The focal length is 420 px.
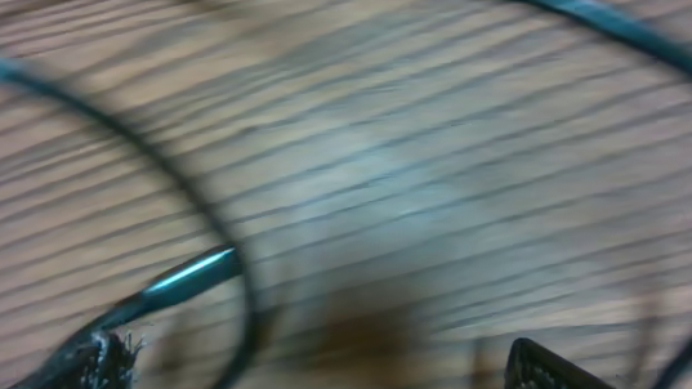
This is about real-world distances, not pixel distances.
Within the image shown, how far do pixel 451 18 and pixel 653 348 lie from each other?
117mm

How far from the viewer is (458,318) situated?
4.88 inches

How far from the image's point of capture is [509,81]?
138 millimetres

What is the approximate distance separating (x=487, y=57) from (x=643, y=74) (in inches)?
1.90

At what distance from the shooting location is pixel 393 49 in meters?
0.142

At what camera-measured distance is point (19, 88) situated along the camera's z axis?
0.474 ft

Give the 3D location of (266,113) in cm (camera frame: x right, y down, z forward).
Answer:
(-2.7, -2.7, 13.9)

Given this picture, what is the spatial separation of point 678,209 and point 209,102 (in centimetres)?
15.0

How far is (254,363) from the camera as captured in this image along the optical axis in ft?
0.404

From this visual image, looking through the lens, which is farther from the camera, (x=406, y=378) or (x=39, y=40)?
(x=39, y=40)

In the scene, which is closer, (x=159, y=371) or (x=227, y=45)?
(x=159, y=371)

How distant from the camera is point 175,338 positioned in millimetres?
125

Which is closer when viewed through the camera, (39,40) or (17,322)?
(17,322)

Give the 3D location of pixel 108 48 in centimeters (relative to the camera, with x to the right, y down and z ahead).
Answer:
(-8.5, -5.3, 14.6)

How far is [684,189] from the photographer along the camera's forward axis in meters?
0.129

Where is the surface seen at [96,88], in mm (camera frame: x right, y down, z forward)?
(-88, -38, 143)

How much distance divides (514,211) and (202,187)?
98mm

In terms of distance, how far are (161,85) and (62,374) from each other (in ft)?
0.334

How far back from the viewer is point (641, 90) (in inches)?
5.36

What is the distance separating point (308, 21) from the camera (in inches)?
5.73
